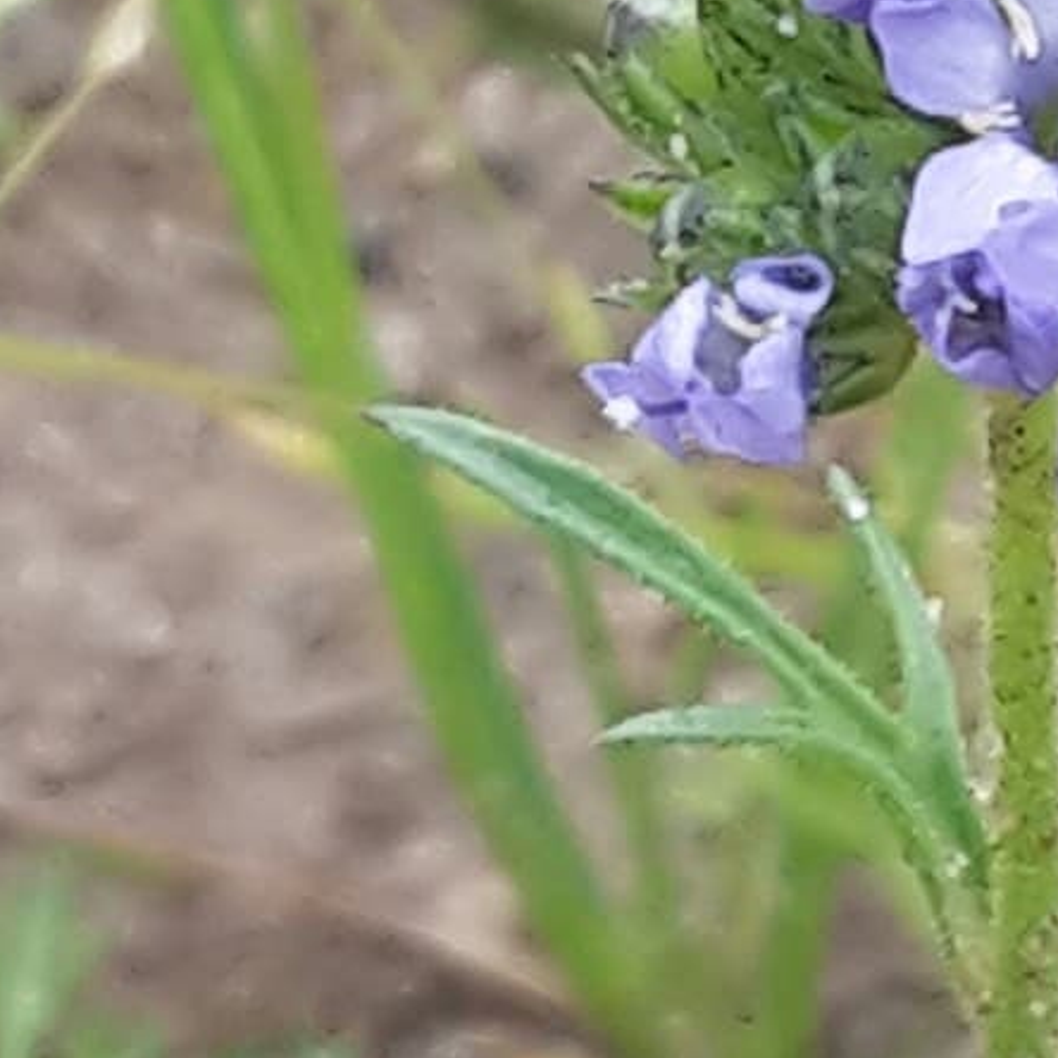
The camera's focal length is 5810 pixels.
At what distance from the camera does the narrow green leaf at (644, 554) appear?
13.6 centimeters

